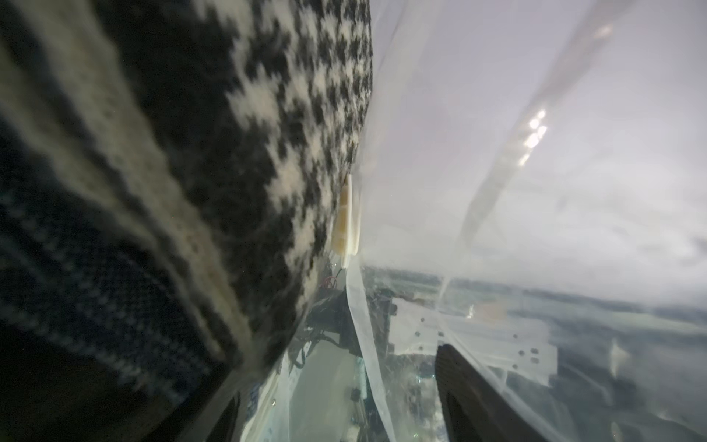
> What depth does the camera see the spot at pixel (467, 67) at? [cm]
40.9 cm or so.
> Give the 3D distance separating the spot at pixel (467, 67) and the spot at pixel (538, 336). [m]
Estimated: 0.389 m.
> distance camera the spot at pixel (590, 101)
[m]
Depth: 0.390 m.
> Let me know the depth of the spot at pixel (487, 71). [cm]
40.5 cm, roughly.
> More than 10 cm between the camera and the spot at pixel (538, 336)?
yep
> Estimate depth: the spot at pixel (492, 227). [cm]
Close to 56.5 cm.
